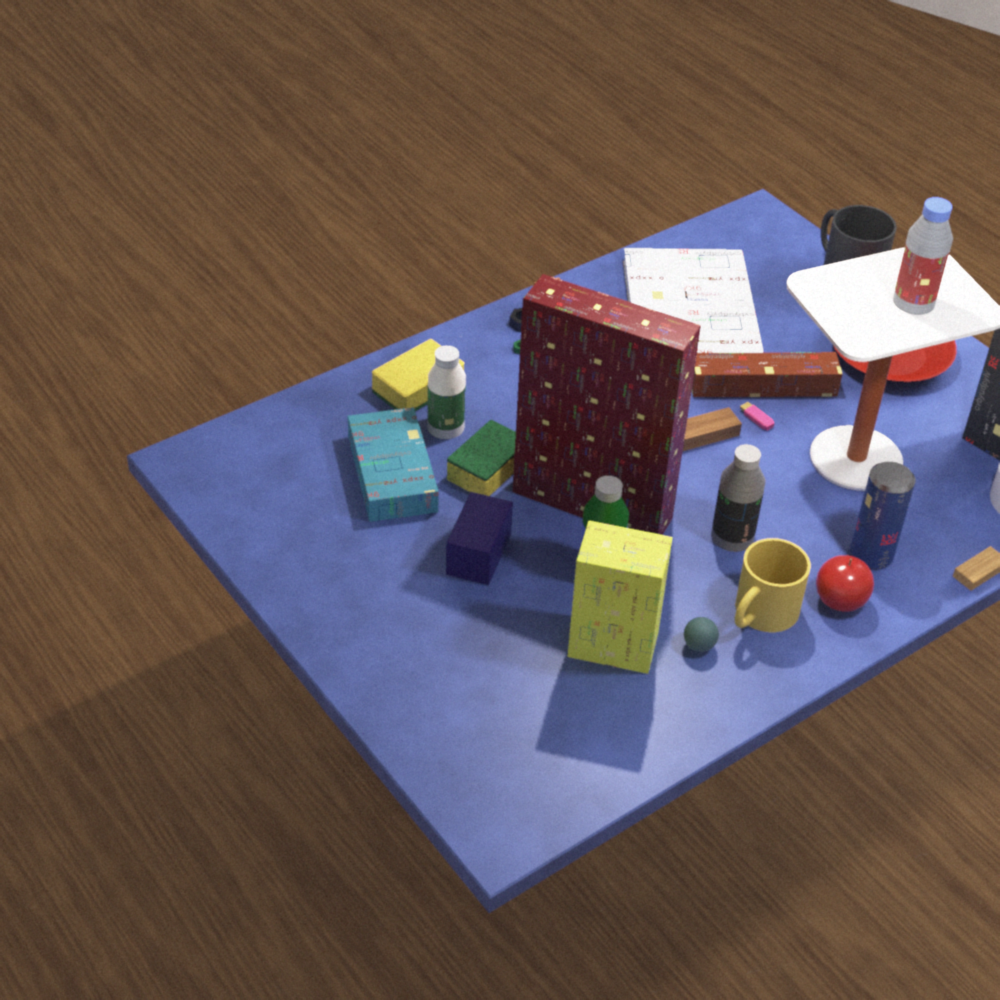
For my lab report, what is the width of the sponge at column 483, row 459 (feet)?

0.2 feet

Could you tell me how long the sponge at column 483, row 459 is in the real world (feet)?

0.3 feet

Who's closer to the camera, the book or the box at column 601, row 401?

The box

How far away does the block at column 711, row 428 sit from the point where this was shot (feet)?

7.1 feet

